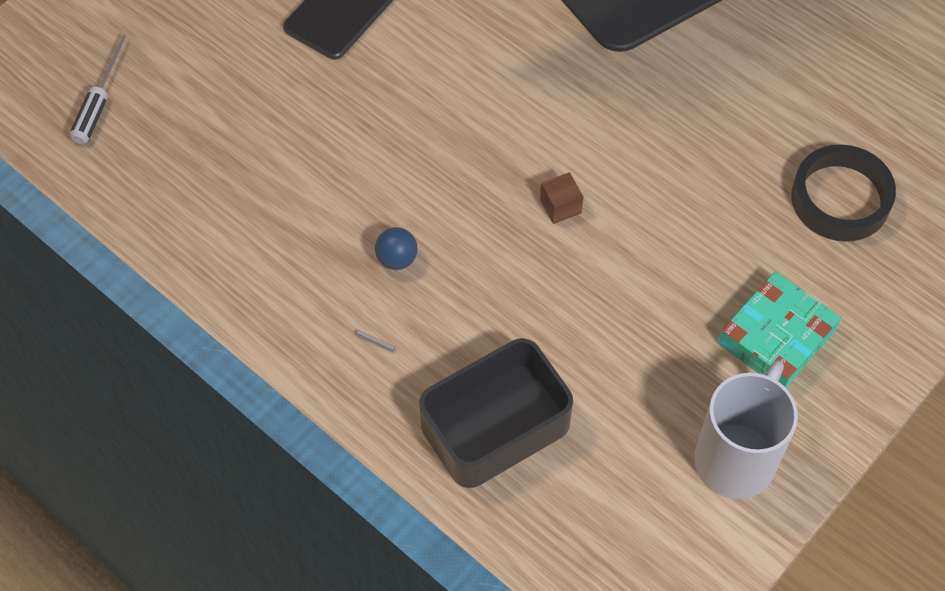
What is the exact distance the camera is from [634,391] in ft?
4.459

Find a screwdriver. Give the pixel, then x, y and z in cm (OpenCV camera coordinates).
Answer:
(92, 107), at (-37.2, -18.4, 148.7)

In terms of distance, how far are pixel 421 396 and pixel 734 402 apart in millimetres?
268

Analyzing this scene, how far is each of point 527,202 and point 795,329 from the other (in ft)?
0.925

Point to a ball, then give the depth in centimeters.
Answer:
(396, 248), 138.8 centimeters

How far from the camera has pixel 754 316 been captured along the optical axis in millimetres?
1364

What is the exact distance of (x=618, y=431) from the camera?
134.0 centimetres

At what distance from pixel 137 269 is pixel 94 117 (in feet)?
0.568

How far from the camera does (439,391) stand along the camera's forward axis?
1318 mm

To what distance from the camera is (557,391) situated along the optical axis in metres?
1.326

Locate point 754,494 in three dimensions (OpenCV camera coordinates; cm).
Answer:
(24.3, 17.1, 130.7)

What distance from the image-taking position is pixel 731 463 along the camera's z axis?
125.0 centimetres

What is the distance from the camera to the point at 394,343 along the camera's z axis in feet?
4.536

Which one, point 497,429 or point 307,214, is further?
point 307,214

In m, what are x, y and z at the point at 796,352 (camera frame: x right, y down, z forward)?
(0.287, 0.051, 1.347)

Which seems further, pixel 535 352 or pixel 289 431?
pixel 535 352

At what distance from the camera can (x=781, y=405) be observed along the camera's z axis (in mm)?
1266

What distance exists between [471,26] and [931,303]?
53.4 cm

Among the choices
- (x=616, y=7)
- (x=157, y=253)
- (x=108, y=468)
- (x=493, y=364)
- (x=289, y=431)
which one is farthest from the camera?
(x=616, y=7)
